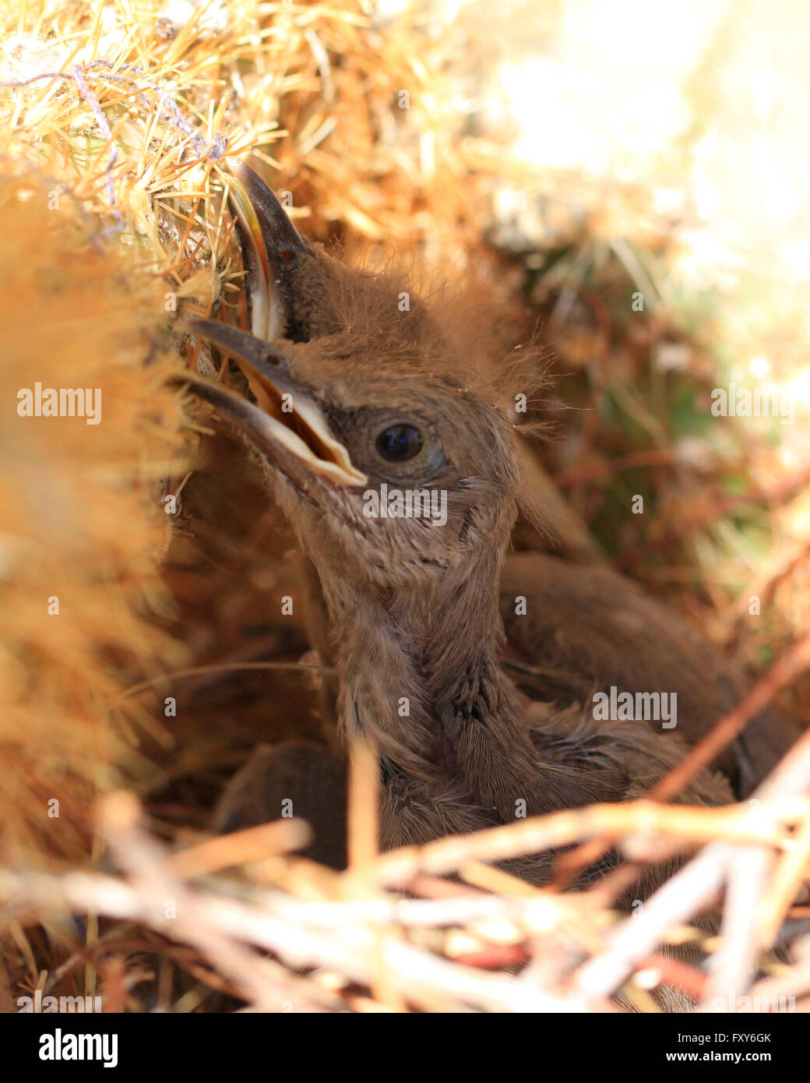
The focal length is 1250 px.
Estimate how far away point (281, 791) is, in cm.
32.4
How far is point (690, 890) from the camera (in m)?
0.206
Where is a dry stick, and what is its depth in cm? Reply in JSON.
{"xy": [587, 829], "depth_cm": 22.9}
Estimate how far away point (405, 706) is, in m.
0.274
